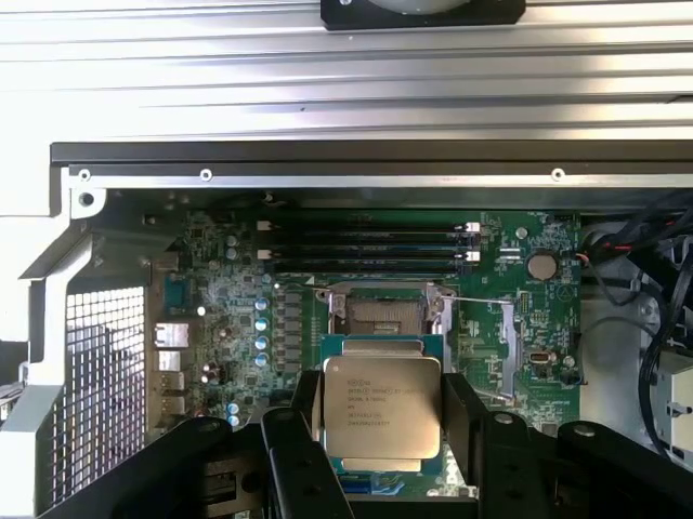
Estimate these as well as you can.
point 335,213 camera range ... 32 cm
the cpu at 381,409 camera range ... 14 cm
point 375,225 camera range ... 31 cm
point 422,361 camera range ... 14 cm
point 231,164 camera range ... 17 cm
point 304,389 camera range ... 13 cm
